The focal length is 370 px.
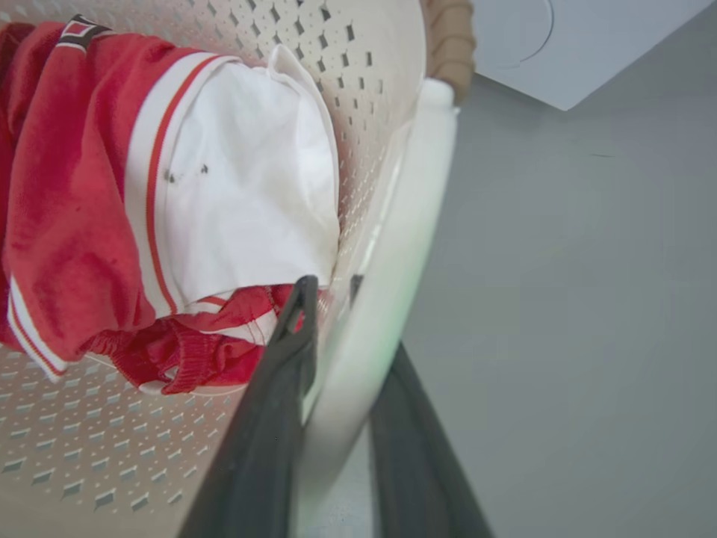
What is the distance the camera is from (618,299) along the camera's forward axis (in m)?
0.355

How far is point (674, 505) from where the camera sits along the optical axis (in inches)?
13.14

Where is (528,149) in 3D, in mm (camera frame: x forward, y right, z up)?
(365, 162, 114)

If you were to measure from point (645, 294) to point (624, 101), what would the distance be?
185 millimetres

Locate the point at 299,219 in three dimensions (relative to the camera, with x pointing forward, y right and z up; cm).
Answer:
(19.2, -3.1, 2.6)

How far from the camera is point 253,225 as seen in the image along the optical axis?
0.189 meters

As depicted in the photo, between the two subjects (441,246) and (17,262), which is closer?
(17,262)

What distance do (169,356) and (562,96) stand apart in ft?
1.242

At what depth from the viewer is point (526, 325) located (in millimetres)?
352

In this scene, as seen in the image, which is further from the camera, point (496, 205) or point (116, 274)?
point (496, 205)

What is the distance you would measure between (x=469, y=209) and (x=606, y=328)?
165mm

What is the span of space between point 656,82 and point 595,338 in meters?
0.254

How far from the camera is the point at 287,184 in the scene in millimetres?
194

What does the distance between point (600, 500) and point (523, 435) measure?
8.7 centimetres

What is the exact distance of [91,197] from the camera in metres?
0.164

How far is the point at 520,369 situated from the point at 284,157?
286 mm

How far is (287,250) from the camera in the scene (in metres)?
0.190

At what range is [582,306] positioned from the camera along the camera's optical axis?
35.4 centimetres

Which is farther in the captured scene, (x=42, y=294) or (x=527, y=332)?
(x=527, y=332)

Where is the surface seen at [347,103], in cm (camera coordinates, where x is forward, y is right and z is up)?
(18.5, -0.6, 8.4)

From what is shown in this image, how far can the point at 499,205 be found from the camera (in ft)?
1.182
